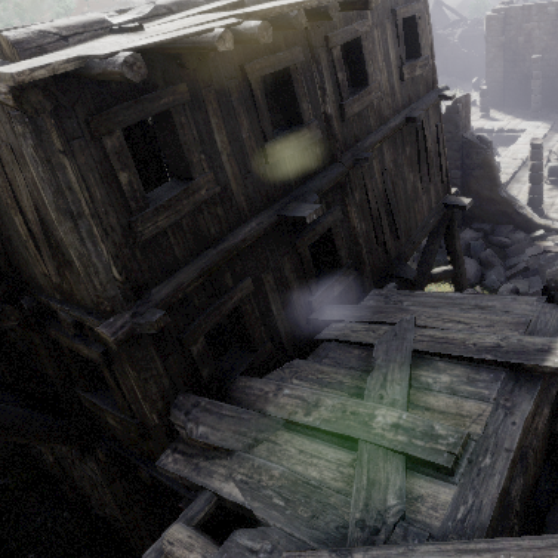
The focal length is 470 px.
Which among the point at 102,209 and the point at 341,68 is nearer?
the point at 102,209

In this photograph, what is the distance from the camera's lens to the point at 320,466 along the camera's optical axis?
16.1ft

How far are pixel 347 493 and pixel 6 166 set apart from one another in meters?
4.81

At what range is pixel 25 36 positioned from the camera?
425cm

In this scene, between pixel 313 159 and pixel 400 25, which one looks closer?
pixel 313 159

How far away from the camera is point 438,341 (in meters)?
5.85

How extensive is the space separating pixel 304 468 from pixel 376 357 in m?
1.62

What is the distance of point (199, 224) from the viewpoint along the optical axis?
19.9ft

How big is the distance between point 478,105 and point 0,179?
36441 millimetres

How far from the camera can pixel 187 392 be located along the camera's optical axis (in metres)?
6.31

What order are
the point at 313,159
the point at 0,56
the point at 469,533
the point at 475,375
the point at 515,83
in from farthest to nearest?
the point at 515,83, the point at 313,159, the point at 475,375, the point at 0,56, the point at 469,533

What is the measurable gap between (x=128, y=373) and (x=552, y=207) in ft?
65.0

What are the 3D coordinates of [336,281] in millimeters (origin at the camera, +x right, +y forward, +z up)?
(1042, 8437, -21)

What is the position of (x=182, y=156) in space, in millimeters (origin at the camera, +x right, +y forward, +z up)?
(-1167, 5723, 1518)

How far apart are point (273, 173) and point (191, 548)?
464cm

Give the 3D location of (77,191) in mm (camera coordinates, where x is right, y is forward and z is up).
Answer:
(-2000, 4783, 892)

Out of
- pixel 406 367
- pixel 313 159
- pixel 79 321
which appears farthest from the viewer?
pixel 313 159

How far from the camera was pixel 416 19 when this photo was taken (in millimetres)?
9394

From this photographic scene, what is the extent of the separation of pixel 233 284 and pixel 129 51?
350 cm

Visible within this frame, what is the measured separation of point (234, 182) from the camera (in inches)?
252

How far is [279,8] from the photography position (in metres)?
4.83

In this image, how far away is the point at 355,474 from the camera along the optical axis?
181 inches

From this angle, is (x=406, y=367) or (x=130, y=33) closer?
(x=130, y=33)
